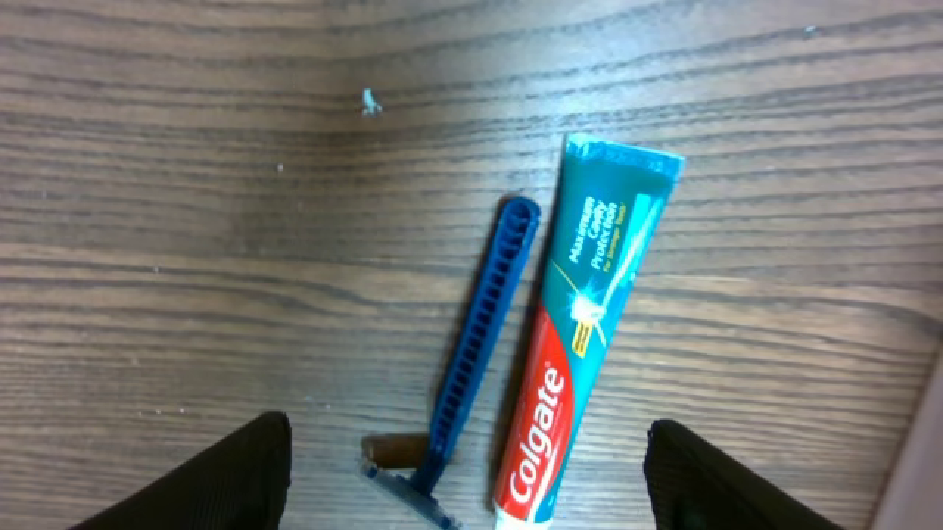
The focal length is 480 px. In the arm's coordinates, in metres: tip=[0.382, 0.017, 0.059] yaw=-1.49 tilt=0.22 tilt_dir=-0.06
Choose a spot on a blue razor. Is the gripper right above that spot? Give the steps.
Blue razor: at (410, 490)
Spot straight below the gripper: (465, 327)
Gap right in the image ≈ -0.019 m
Gap up in the image ≈ -0.063 m
Image right, in the arm's axes = (cos(yaw), sin(yaw)) = (cos(-1.49), sin(-1.49)) = (0.081, -0.997)
Image up, in the arm's axes = (-sin(yaw), cos(yaw)) = (0.997, 0.081)
Move = gap right × image right + gap up × image up = -0.019 × (0.081, -0.997) + (-0.063) × (0.997, 0.081) = (-0.064, 0.014) m
New position = tip + move = (0.382, 0.017) + (-0.064, 0.014) = (0.318, 0.031) m
Distance to move = √((-0.064)² + 0.014²) = 0.066 m
Lined up (within 0.02 m)? 0.066 ≥ 0.02, so no
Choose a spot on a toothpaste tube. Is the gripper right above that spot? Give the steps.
Toothpaste tube: at (621, 177)
Spot straight below the gripper: (465, 327)
Gap right in the image ≈ 0.046 m
Gap up in the image ≈ 0.048 m
Image right, in the arm's axes = (cos(yaw), sin(yaw)) = (cos(-1.49), sin(-1.49)) = (0.081, -0.997)
Image up, in the arm's axes = (-sin(yaw), cos(yaw)) = (0.997, 0.081)
Move = gap right × image right + gap up × image up = 0.046 × (0.081, -0.997) + 0.048 × (0.997, 0.081) = (0.052, -0.042) m
New position = tip + move = (0.382, 0.017) + (0.052, -0.042) = (0.434, -0.025) m
Distance to move = √(0.052² + (-0.042)²) = 0.067 m
Lined up (within 0.02 m)? 0.067 ≥ 0.02, so no
